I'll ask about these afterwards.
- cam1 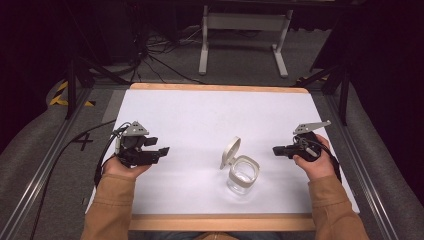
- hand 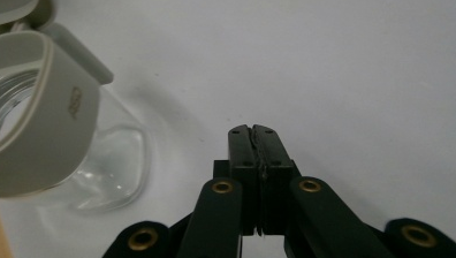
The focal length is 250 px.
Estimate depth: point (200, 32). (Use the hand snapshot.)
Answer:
25.2 cm
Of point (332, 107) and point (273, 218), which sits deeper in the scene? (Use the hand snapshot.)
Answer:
point (332, 107)
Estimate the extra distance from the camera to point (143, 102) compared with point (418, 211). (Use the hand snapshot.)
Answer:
7.8 cm
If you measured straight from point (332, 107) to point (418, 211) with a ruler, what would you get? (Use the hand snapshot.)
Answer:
8.5 cm
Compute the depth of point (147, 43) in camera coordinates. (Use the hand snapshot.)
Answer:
26.1 cm
